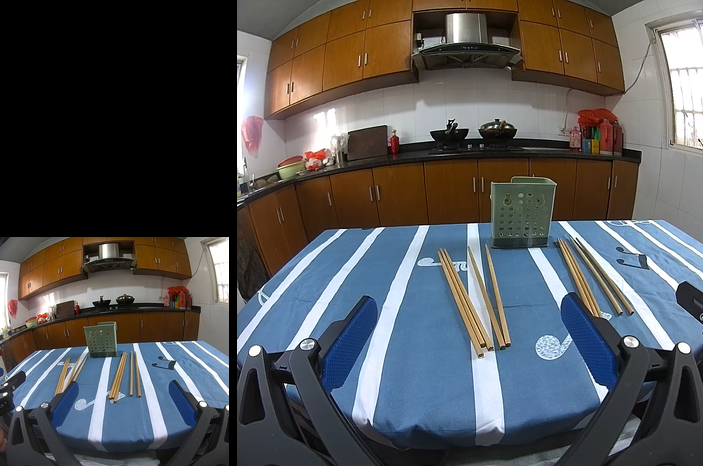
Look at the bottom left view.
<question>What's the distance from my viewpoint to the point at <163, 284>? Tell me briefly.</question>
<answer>Looking through the camera, the point at <163, 284> is about 1752 millimeters away.</answer>
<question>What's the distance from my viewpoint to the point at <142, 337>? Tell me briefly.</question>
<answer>Looking through the camera, the point at <142, 337> is about 1636 millimeters away.</answer>
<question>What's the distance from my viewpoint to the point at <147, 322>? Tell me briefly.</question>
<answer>Looking through the camera, the point at <147, 322> is about 1541 millimeters away.</answer>
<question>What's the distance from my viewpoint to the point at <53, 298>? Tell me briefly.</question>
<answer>Looking through the camera, the point at <53, 298> is about 1865 millimeters away.</answer>
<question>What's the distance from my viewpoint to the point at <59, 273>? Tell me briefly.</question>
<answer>Looking through the camera, the point at <59, 273> is about 1348 millimeters away.</answer>
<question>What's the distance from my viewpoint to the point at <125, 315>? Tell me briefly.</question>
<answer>Looking through the camera, the point at <125, 315> is about 1504 millimeters away.</answer>
